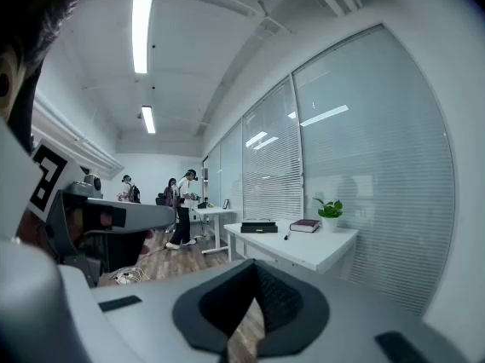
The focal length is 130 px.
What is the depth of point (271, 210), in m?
1.497
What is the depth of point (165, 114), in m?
2.848
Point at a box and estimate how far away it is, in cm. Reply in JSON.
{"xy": [259, 227], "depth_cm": 80.4}
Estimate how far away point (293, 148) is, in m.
1.206
